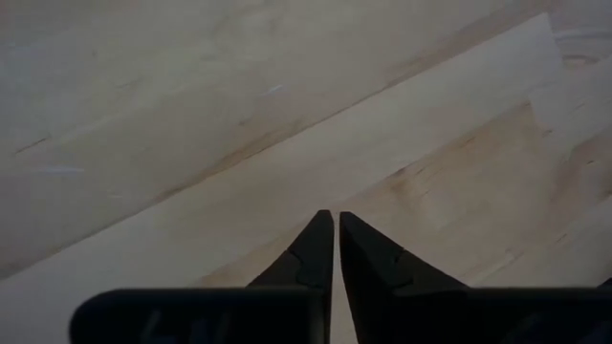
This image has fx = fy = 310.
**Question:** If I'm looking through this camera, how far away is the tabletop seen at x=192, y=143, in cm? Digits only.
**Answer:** 16.3

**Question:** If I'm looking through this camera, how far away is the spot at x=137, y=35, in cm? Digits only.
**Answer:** 15.4

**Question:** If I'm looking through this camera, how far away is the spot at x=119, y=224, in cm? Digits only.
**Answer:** 15.8

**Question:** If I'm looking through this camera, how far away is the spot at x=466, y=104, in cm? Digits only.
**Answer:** 19.5

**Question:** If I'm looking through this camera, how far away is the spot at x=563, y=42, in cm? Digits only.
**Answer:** 20.7

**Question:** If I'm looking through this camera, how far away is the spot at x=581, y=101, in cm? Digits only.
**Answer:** 21.4

